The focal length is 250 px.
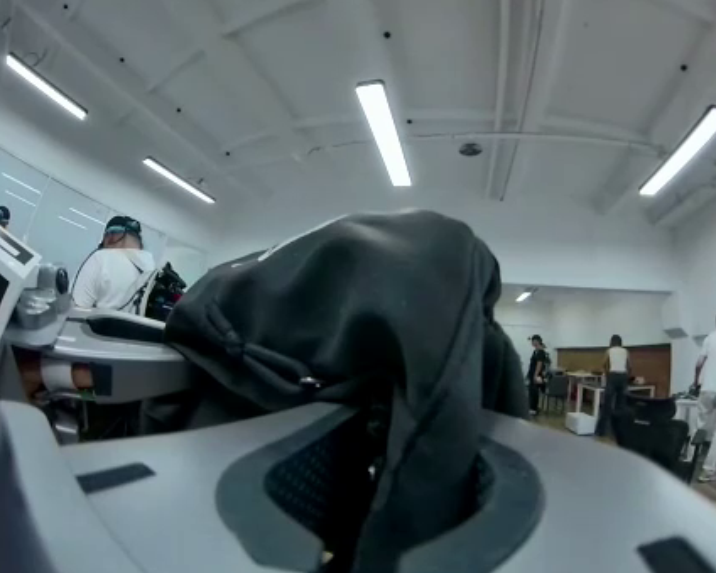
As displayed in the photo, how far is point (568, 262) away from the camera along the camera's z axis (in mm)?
2779

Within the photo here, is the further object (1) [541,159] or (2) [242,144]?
(2) [242,144]

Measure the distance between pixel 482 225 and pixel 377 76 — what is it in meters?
2.379

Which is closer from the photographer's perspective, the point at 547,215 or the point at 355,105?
the point at 355,105

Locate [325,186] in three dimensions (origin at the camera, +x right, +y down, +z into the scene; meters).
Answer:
(-0.614, -1.772, 4.357)

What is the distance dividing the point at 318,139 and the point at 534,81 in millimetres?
2749

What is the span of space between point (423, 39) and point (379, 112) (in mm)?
969

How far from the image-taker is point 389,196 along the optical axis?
388.4 cm

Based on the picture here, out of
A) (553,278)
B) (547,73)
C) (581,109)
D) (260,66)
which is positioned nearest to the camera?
(547,73)

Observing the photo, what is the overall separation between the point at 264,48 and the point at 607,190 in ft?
15.257

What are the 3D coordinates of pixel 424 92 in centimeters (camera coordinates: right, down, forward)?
(64.2, -199.8, 213.3)

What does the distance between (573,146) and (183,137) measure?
5272 millimetres

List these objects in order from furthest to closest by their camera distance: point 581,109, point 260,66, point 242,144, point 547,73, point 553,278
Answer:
1. point 242,144
2. point 553,278
3. point 260,66
4. point 581,109
5. point 547,73

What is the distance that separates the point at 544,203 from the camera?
3.026m

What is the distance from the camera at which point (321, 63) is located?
209.6 cm

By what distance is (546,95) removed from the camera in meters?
1.515

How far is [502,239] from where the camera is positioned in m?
3.168

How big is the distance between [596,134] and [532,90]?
1049mm

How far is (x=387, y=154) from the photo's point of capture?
2.038 meters

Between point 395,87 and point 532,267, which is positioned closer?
point 395,87

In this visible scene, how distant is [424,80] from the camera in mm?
2000

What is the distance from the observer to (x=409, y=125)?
263.0 centimetres

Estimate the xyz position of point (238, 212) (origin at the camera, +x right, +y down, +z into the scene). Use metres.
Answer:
(-2.519, -1.518, 5.028)
